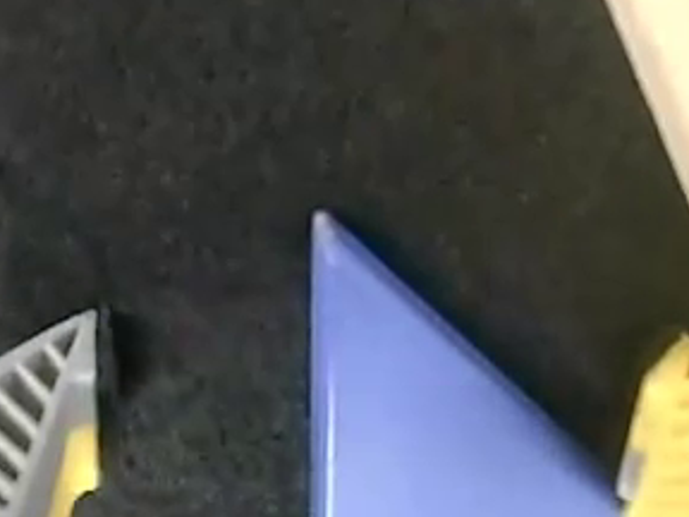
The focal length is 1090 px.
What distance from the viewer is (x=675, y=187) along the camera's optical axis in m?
0.10

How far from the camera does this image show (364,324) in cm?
10.6

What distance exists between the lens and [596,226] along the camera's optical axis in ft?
0.35

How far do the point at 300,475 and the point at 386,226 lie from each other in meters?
0.03

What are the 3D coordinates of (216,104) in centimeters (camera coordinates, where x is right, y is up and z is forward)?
(-1.1, 1.4, 9.6)

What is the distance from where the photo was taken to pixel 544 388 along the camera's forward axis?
0.368ft

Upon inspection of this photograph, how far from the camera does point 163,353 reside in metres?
0.11

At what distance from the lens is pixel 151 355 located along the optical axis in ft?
0.35

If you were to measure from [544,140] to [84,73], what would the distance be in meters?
0.04

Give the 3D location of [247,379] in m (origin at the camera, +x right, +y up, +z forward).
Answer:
(-0.010, -0.012, 0.110)

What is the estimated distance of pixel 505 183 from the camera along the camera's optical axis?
103 millimetres

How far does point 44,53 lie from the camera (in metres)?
0.10

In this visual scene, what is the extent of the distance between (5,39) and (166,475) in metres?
0.05

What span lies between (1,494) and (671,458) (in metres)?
0.06

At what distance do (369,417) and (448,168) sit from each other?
0.084ft

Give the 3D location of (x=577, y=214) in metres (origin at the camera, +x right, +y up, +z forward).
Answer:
(0.021, 0.004, 0.105)

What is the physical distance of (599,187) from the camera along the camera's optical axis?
104mm

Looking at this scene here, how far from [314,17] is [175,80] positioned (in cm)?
1.3
